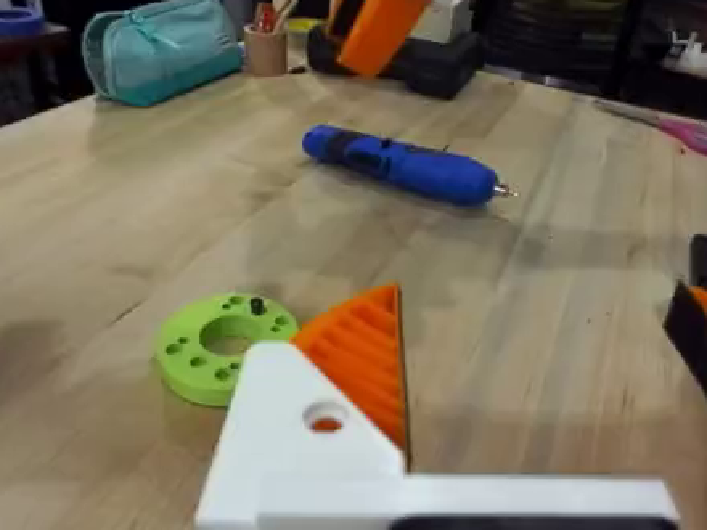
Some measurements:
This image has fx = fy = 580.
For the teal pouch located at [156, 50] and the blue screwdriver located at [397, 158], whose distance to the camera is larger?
teal pouch
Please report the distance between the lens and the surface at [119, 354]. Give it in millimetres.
384
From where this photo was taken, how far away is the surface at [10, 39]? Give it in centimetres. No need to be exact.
125
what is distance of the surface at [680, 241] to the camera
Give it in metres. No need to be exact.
0.54
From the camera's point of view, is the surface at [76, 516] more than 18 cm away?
Yep.
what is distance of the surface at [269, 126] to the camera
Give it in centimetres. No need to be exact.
70
